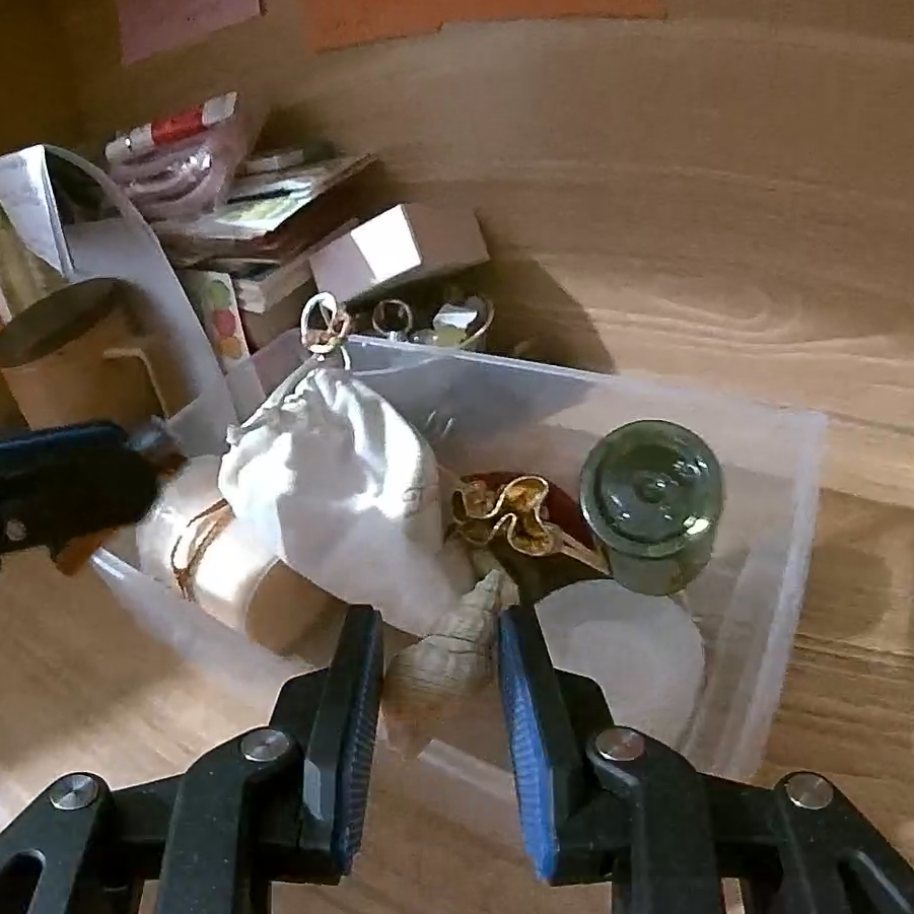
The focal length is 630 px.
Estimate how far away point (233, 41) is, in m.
0.312
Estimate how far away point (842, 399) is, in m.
0.291
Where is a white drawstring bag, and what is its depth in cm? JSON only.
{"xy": [328, 473], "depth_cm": 19.7}
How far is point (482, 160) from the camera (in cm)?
31.0
